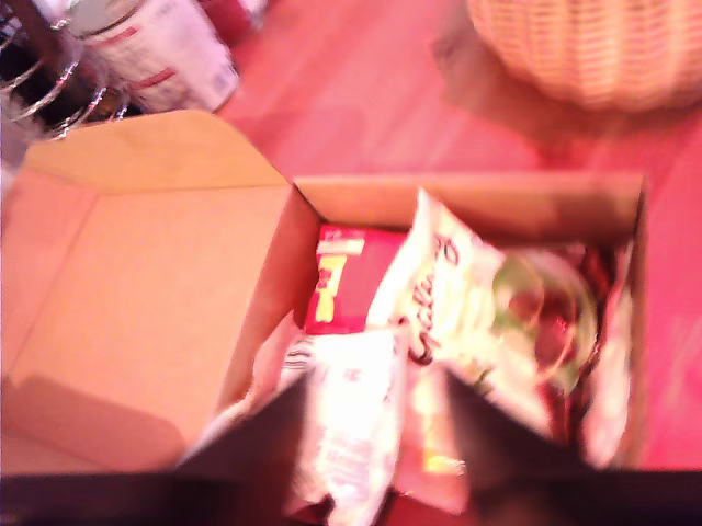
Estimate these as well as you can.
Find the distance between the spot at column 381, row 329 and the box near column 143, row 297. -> 16.5 cm
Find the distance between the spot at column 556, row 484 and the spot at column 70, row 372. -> 34.0 cm
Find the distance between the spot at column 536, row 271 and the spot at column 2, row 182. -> 44.4 cm
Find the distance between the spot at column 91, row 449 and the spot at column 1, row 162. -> 28.1 cm
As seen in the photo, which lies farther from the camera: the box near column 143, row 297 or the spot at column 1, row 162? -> the spot at column 1, row 162
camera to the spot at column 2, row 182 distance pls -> 43.2 cm
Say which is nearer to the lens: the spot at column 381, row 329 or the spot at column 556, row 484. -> the spot at column 556, row 484
